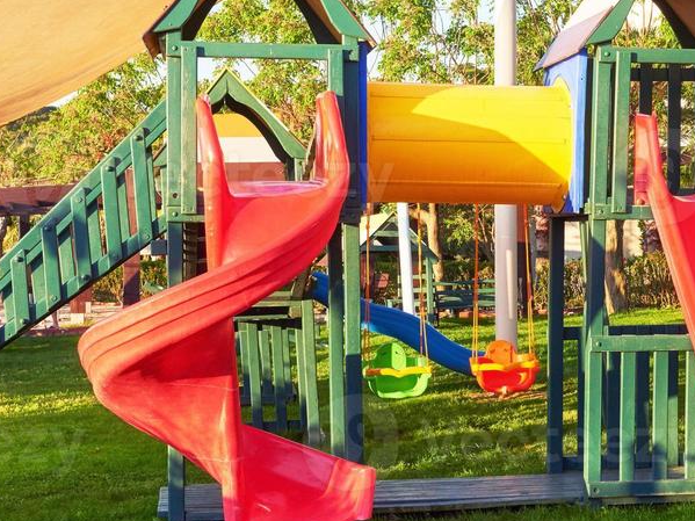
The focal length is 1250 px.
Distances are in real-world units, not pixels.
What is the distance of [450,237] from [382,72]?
560cm

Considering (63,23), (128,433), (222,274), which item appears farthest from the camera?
(128,433)

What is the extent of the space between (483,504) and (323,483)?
1207 mm

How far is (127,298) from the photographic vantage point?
17900mm

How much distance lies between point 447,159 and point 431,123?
23 centimetres

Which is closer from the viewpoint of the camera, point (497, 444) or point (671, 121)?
point (671, 121)

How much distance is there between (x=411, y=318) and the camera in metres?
13.0

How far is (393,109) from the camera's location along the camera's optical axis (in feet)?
23.8

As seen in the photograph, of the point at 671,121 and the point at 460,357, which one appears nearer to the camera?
the point at 671,121

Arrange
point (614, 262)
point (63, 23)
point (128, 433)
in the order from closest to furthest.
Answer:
1. point (63, 23)
2. point (128, 433)
3. point (614, 262)

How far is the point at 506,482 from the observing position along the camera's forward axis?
7505 mm

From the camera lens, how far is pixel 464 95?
736 cm

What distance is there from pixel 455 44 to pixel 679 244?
15344 mm

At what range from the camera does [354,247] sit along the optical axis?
264 inches

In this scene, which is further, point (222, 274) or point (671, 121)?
point (671, 121)

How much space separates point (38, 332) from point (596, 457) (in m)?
15.5

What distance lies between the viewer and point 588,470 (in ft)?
23.2

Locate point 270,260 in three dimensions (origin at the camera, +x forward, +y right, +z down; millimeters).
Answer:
(5601, -335, -2)

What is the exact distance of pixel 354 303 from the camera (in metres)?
6.75

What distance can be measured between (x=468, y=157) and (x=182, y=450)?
8.32 feet

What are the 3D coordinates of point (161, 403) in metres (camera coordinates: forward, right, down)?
(5.72, -0.83, 0.64)

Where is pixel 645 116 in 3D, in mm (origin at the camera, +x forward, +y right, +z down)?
(6703, 1621, -781)

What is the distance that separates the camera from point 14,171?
37083 millimetres
